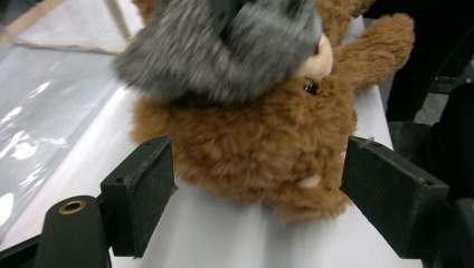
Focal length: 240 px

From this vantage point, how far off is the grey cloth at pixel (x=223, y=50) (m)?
0.101 m
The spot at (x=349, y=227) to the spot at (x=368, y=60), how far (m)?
0.135 m
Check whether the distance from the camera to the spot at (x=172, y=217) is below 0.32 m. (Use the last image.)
yes
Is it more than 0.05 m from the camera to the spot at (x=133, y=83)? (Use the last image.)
yes
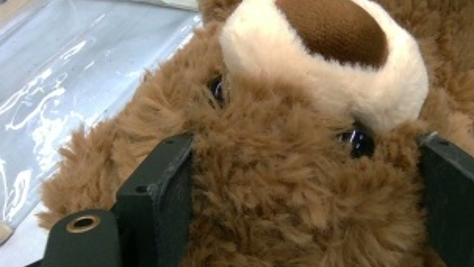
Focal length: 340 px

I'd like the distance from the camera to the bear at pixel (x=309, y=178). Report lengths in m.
0.071 m
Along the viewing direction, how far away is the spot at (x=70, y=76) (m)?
0.302 m
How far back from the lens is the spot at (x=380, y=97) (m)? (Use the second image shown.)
0.069 m
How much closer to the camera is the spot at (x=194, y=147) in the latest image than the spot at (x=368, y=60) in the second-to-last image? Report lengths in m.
0.120 m
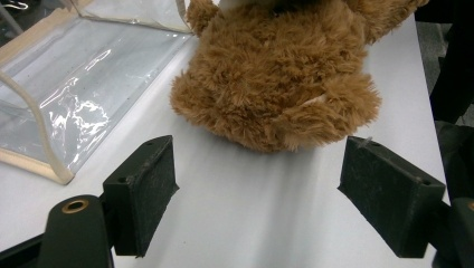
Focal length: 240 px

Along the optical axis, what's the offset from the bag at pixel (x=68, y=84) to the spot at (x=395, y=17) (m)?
-0.111 m
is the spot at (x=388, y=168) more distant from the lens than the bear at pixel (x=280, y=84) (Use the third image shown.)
no
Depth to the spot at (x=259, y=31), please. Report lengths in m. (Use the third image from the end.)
0.096 m
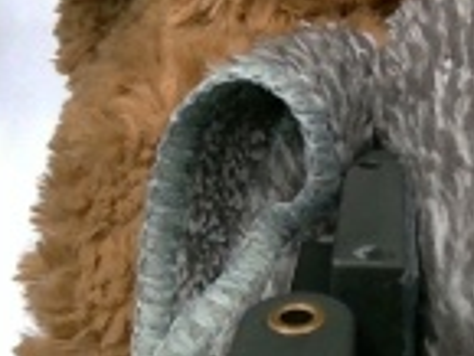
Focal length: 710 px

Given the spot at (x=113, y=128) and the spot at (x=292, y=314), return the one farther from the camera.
the spot at (x=113, y=128)
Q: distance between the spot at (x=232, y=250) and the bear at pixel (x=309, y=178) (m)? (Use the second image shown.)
0.024 m
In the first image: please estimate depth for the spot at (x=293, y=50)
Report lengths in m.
0.098 m
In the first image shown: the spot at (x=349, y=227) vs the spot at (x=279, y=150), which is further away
the spot at (x=349, y=227)
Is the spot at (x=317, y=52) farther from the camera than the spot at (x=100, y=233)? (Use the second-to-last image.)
yes
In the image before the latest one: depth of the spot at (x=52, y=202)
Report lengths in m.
0.200 m
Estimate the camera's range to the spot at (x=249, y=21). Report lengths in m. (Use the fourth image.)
0.169 m
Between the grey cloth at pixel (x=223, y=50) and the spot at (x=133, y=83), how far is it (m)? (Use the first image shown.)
0.043 m
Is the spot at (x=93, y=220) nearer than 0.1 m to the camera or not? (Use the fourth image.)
no
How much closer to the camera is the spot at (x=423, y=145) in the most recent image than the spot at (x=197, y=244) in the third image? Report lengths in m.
0.082 m
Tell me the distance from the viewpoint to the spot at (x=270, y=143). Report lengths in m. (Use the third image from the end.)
0.073 m
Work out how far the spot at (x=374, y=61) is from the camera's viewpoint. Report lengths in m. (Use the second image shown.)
0.069 m
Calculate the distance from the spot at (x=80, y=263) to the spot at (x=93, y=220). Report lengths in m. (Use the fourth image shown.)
0.010 m
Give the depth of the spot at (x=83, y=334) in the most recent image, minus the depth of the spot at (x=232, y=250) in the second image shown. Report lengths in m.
0.095 m
